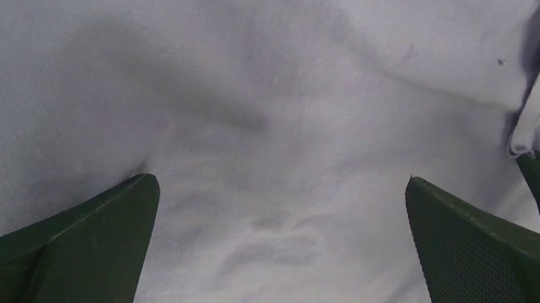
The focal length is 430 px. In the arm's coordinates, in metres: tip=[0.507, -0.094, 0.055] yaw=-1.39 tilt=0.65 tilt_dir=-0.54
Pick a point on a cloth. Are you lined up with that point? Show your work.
Cloth: at (283, 76)
Going straight down, the gripper lands at: (242, 149)
Error right in the image ≈ 0.018 m
Error up in the image ≈ 0.029 m
Image right, in the arm's axes = (cos(yaw), sin(yaw)) = (cos(-1.39), sin(-1.39)) = (0.180, -0.984)
Image up, in the arm's axes = (-sin(yaw), cos(yaw)) = (0.984, 0.180)
Move = error right · image right + error up · image up = 0.018 · (0.180, -0.984) + 0.029 · (0.984, 0.180) = (0.032, -0.012) m
New position = tip + move = (0.507, -0.094) + (0.032, -0.012) = (0.539, -0.106) m
Length of the move = √(0.032² + (-0.012)²) = 0.034 m
Lined up (within 0.02 m)? 0.034 ≥ 0.02, so no
